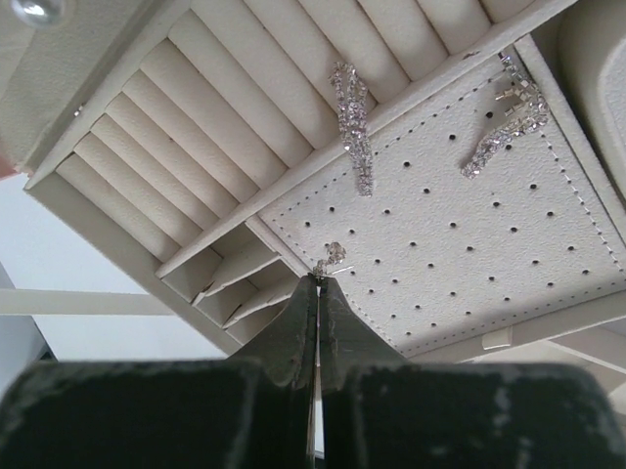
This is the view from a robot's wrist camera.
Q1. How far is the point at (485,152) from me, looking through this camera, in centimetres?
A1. 13 centimetres or so.

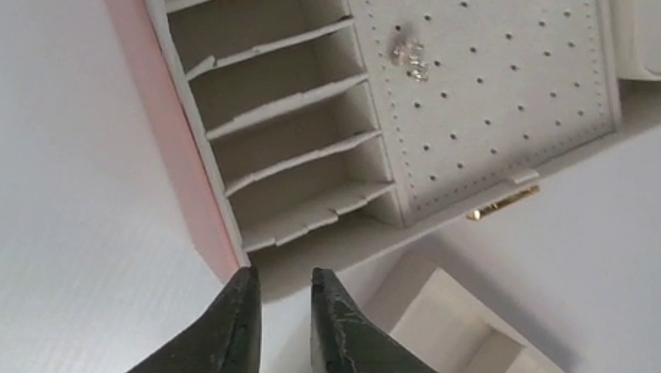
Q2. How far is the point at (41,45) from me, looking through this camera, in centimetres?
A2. 24 centimetres or so.

